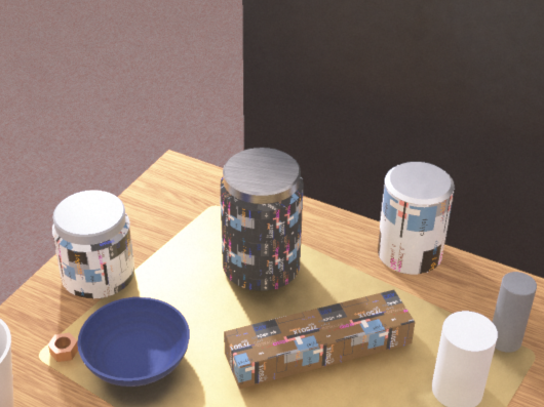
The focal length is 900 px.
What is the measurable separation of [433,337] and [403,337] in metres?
0.04

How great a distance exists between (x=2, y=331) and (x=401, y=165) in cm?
45.7

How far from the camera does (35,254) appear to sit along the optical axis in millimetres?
2238

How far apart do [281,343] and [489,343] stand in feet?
0.65

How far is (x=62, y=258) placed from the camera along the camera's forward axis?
3.147 feet

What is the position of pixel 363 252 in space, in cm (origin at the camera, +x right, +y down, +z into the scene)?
(10.7, 5.7, 105.3)

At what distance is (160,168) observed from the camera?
1.17 metres

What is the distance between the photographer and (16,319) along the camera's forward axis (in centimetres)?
96.4

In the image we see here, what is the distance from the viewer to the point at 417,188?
0.97 meters

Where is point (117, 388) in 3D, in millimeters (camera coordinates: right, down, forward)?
(-153, 183, 894)

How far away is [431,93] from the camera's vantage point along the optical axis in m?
1.22

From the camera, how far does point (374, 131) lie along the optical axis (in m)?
1.30

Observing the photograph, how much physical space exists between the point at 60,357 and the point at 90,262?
0.335 ft

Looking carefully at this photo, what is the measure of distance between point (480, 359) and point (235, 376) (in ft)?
0.78

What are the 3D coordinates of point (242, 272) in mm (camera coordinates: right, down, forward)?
(-32, 75, 982)

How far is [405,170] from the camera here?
3.261 feet

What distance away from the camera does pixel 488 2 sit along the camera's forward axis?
110.6cm
